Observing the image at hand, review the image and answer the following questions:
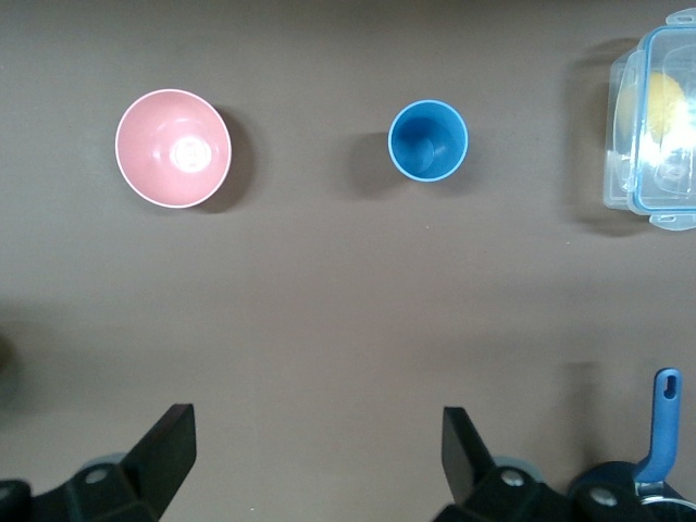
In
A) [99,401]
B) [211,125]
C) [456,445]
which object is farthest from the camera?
[99,401]

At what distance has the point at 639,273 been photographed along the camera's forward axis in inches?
22.01

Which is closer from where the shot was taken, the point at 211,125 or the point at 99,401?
the point at 211,125

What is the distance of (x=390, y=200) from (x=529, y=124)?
20.0cm

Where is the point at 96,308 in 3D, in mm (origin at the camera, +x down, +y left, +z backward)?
(62, 344, -564)

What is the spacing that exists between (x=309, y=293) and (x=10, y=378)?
17.07 inches

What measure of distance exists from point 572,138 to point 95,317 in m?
0.67

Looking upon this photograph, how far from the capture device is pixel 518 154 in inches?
21.21

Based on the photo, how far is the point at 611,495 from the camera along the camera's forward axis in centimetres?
9.4

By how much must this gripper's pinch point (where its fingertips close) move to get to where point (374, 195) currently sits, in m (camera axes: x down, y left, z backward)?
(-0.147, -0.042, -0.382)

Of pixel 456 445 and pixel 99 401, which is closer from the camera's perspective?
pixel 456 445

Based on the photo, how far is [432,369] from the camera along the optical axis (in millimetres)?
576

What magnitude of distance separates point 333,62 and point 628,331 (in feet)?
1.74

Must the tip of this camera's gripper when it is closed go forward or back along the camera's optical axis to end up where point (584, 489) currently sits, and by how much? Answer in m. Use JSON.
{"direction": "back", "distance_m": 0.064}

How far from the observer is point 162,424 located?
0.13 meters

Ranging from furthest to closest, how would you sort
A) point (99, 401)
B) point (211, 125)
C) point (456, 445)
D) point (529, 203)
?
point (99, 401)
point (529, 203)
point (211, 125)
point (456, 445)

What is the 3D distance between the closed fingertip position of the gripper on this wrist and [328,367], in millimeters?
420

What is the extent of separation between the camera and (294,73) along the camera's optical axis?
0.53 m

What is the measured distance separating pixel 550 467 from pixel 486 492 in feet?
1.99

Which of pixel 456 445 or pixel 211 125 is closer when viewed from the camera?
pixel 456 445

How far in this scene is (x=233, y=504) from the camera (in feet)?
1.98

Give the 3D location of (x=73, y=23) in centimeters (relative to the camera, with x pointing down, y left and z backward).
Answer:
(-29.7, 34.4, -51.8)

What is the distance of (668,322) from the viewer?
0.57 m

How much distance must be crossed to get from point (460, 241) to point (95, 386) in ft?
1.76

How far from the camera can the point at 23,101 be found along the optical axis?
1.737ft

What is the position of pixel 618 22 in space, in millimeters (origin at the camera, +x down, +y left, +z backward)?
(-299, -332, -518)

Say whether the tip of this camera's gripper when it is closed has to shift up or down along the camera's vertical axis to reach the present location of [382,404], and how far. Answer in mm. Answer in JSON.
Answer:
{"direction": "down", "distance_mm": 136}
